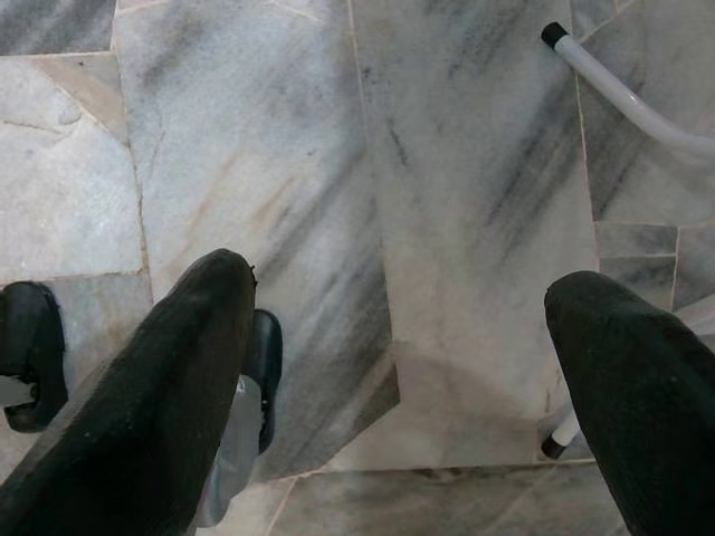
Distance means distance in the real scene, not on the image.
Question: Any idea how far pixel [559, 246] is from pixel [103, 274]? Answer in a sentence.
Answer: The estimated distance from pixel [103, 274] to pixel [559, 246] is 63.7 cm.

Question: Quick check: how far is pixel [547, 267] from pixel [340, 209]? Answer in a sentence.
Answer: Measured in 3D, the distance from pixel [547, 267] to pixel [340, 209] is 31.3 cm.

Question: depth from camera for pixel [70, 136]
Answer in a sentence.
Answer: Along the camera's viewing axis, pixel [70, 136] is 59.1 cm out.

Question: what's the real distance pixel [92, 313] to pixel [213, 149]
Answer in a sentence.
Answer: A string stretched from pixel [92, 313] to pixel [213, 149] would measure 27.3 cm.

Question: Guess how far pixel [340, 209] is from the lens. Answer in a sentence.
Answer: Relative to the camera, pixel [340, 209] sits at a depth of 62.3 cm.

Question: Pixel [559, 246] is how far from the camera? Answer in a sentence.
Answer: By my estimate, pixel [559, 246] is 65.3 cm from the camera.

